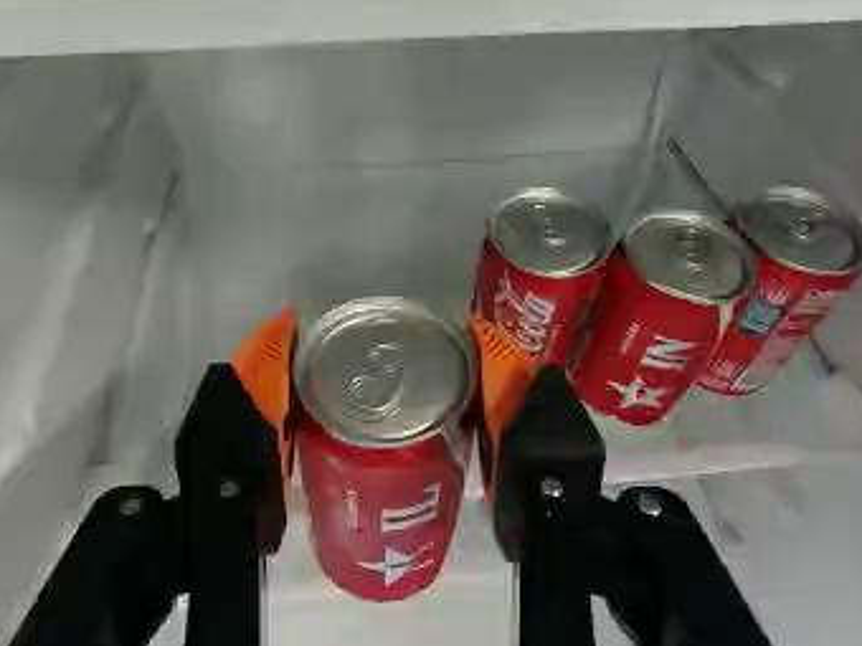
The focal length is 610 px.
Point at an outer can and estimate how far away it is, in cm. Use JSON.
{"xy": [787, 292], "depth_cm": 25.7}
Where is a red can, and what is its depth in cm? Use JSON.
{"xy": [386, 485], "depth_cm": 16.4}
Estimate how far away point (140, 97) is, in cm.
38.4
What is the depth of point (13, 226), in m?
0.240
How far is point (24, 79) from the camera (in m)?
0.250
